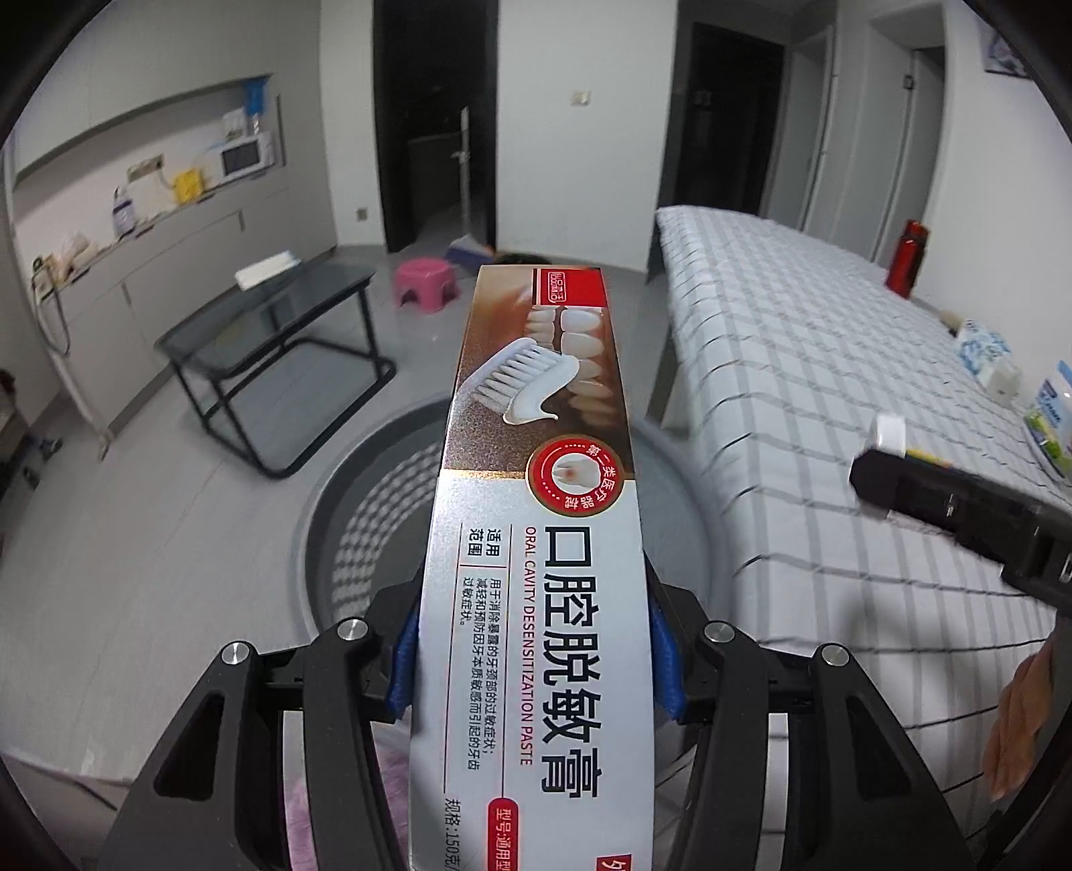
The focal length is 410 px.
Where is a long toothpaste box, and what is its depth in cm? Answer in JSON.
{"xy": [530, 751], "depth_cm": 6.6}
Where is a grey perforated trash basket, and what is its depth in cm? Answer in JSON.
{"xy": [366, 530], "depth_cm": 29.1}
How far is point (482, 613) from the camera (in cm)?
8.4
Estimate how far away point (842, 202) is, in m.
1.354
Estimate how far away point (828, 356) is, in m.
0.347
